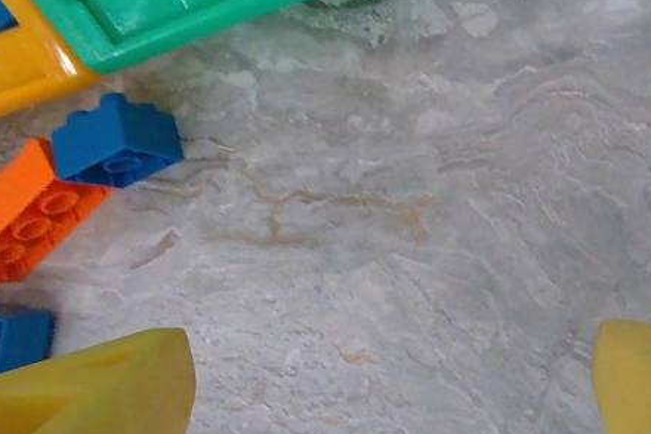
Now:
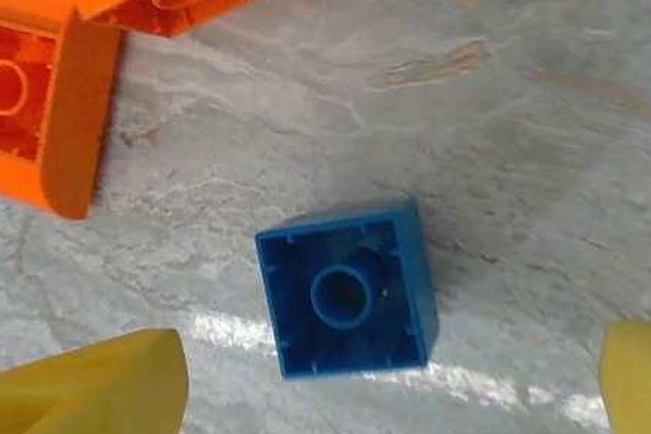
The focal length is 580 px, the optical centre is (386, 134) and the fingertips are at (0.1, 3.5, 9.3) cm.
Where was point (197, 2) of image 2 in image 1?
[22, 255]
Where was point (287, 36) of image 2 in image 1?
[79, 258]
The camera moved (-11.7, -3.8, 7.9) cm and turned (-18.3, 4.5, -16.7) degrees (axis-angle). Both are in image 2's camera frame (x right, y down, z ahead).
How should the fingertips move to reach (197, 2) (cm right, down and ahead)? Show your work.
Same point in image 1: (22, 255)
Lens distortion: small
Without the rotation = (22, 255) rotated by (18.3, -4.5, 16.7) degrees = (-44, -53)
Shift in x = -44 − 197 = -241 px
Pixels from centre = -44 − 386 = -430 px
Depth = (focal length × move right − pixels from centre × move ahead) ÷ shift = (580 × (-11.7) − (-430) × 7.9) ÷ (-241) = (-6786 − (-3397)) ÷ (-241) = -3389 ÷ (-241) = 14.1 cm
Right of the camera = (x − centre x) × depth ÷ focal length = (197 − 386) × 14.1 ÷ 580 = -4.6 cm
Down from the camera = (y − centre y) × depth ÷ focal length = (2 − 134) × 14.1 ÷ 580 = -3.2 cm
From the fingertips = (right, down, depth) − fingertips = (-4.6, -3.2, 14.1) − (0.1, 3.5, 9.3) = (-4.7, -6.7, 4.8) cm
Between the fingers? no
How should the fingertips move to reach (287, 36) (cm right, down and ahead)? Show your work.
Same point in image 1: (79, 258)
Lens distortion: small
Without the rotation = (79, 258) rotated by (18.3, -4.5, 16.7) degrees = (19, -31)
Shift in x = 19 − 287 = -268 px
Pixels from centre = 19 − 386 = -367 px
Depth = (focal length × move right − pixels from centre × move ahead) ÷ shift = (580 × (-11.7) − (-367) × 7.9) ÷ (-268) = (-6786 − (-2899.3)) ÷ (-268) = -3886.7 ÷ (-268) = 14.5 cm
Right of the camera = (x − centre x) × depth ÷ focal length = (287 − 386) × 14.5 ÷ 580 = -2.5 cm
Down from the camera = (y − centre y) × depth ÷ focal length = (36 − 134) × 14.5 ÷ 580 = -2.5 cm
From the fingertips = (right, down, depth) − fingertips = (-2.5, -2.5, 14.5) − (0.1, 3.5, 9.3) = (-2.6, -6.0, 5.2) cm
Between the fingers? no
